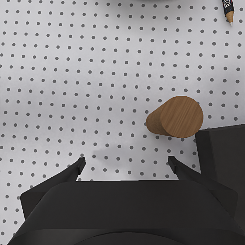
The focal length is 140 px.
(1) Along the viewing direction, how far away is the cylinder at (176,118)? Answer in cm.
Solution: 9.8 cm or so.
(2) What's the distance to the spot at pixel (110,146) from the camera position? Answer in cm.
Solution: Its depth is about 18.7 cm.
(3) Estimate the distance between the camera and the spot at pixel (53,131). Answer in cm.
Solution: The spot at pixel (53,131) sits about 19.2 cm away.
(4) What's the camera's distance to the spot at pixel (107,150)? Answer in cm.
Solution: 18.7 cm from the camera.
(5) Distance of the spot at pixel (215,59) from the lens? Answer in cm.
Solution: The spot at pixel (215,59) sits about 18.6 cm away.
(6) Estimate the distance between the camera and the spot at pixel (178,15). Answer in cm.
Solution: I'd say 19.1 cm.
(7) Distance of the spot at pixel (13,180) from the lens? Answer in cm.
Solution: Roughly 19.2 cm from the viewpoint.
(8) In three-dimensional space, how far apart are the cylinder at (176,118) and the spot at pixel (53,131)? Answer in cm.
Solution: It comes to 16.0 cm.
